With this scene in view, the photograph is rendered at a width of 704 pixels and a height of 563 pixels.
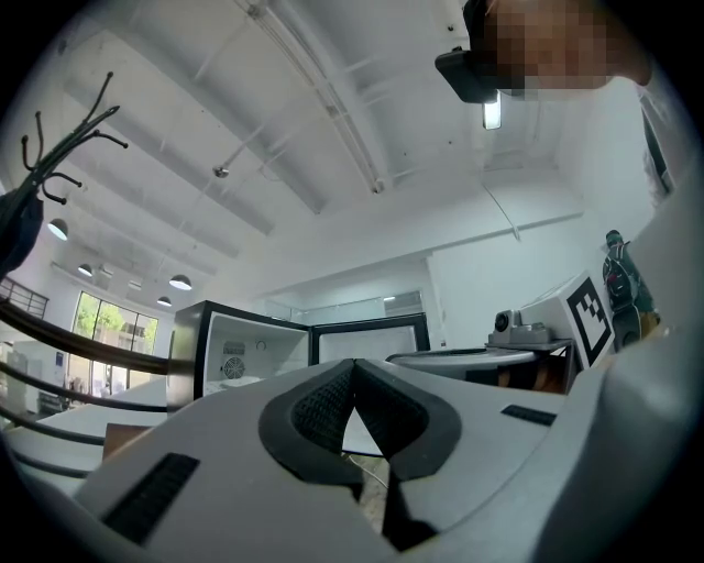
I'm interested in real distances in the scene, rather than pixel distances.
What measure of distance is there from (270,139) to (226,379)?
3.270 meters

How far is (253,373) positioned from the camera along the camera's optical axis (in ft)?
2.157

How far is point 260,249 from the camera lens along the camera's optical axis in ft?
13.914

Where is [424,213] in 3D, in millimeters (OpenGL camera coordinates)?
(1182, 1117, -2561)

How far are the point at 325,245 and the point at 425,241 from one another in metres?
1.871

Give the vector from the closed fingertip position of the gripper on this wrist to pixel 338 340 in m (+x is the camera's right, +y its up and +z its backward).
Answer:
(-0.073, -0.203, -0.571)

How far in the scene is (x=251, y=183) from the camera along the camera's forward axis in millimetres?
2780

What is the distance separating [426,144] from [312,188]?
232.1 cm

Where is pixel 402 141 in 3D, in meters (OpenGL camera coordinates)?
(0.813, 2.342, -2.255)

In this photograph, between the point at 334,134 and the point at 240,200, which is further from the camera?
the point at 240,200

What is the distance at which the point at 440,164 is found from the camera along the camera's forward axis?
2.589 m

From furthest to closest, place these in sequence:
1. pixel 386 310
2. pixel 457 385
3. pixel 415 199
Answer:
pixel 386 310
pixel 415 199
pixel 457 385

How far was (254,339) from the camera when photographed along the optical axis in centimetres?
71.1

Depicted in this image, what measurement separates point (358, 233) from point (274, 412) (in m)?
3.085

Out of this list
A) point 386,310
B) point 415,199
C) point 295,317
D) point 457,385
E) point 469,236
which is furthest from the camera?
point 295,317

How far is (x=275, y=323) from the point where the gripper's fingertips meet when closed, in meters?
0.609

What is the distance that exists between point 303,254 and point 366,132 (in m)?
2.553

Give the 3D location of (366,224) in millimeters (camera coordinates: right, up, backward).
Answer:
(244, 1027, -2979)

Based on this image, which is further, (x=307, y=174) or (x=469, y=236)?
(x=307, y=174)

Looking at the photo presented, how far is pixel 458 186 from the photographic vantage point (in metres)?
2.456

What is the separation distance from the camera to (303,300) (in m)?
4.234

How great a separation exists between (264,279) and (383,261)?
290.8cm

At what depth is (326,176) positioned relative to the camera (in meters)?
2.908

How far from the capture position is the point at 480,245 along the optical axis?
2.057 m

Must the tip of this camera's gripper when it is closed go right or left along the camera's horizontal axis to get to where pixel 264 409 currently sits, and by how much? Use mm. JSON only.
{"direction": "left", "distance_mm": 43}

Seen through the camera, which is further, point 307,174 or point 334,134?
point 307,174

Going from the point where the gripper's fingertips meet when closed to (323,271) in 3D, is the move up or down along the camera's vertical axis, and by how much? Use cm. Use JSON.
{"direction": "up", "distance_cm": 22.5}
